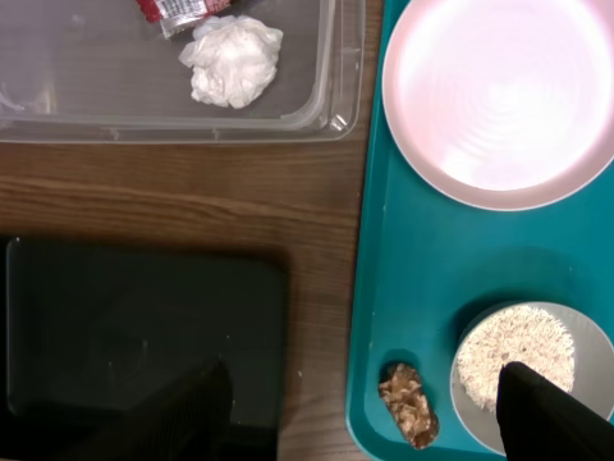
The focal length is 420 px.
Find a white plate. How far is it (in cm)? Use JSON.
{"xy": [513, 72], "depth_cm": 31.7}
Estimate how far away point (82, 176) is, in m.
0.350
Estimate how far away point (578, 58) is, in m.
0.312
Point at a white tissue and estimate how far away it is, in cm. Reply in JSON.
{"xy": [232, 51], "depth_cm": 29.3}
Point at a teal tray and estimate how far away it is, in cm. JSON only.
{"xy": [599, 254], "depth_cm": 33.0}
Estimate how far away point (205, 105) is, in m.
0.335
